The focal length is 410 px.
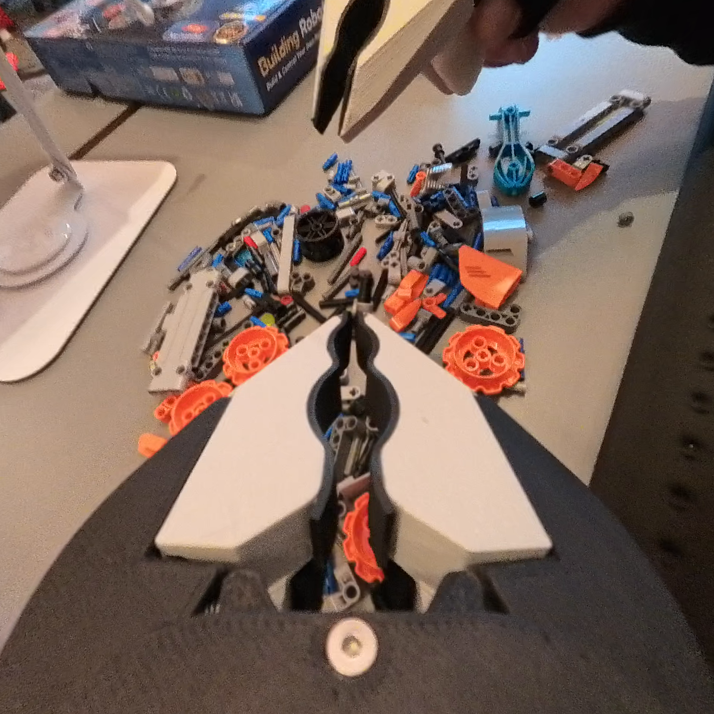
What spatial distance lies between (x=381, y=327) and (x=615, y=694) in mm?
92

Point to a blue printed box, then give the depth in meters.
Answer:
[183,44], 0.366 meters

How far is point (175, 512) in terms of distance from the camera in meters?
0.069

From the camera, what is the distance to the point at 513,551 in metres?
0.063

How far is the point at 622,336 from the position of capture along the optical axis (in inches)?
8.48

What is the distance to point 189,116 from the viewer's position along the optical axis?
0.416m

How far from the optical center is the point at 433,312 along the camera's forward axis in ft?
0.774

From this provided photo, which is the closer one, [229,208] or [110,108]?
[229,208]

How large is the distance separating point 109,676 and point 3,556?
0.238 metres

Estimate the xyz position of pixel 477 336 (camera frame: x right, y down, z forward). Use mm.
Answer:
(63, -11, 217)

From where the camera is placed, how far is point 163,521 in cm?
6.7

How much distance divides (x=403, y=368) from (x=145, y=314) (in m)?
0.243

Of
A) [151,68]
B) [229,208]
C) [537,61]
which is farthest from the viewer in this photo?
[151,68]

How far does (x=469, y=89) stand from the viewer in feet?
0.620

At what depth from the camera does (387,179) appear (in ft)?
0.995

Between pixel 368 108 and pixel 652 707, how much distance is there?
0.593 ft

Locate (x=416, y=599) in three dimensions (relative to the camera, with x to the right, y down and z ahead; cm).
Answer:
(2.4, 10.0, 16.9)
